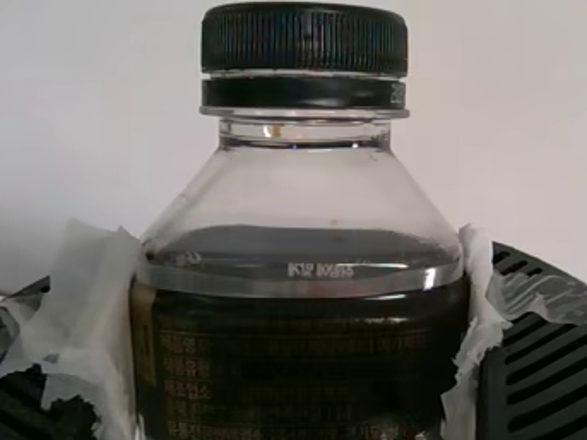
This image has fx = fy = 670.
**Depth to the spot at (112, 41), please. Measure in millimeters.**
419

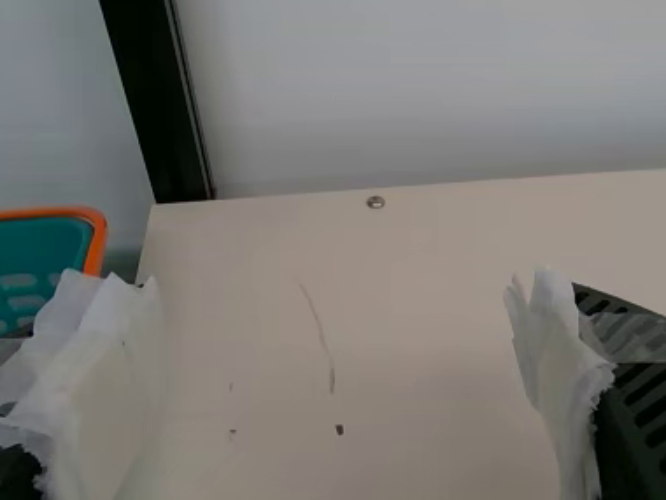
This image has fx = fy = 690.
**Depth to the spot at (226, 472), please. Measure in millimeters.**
359

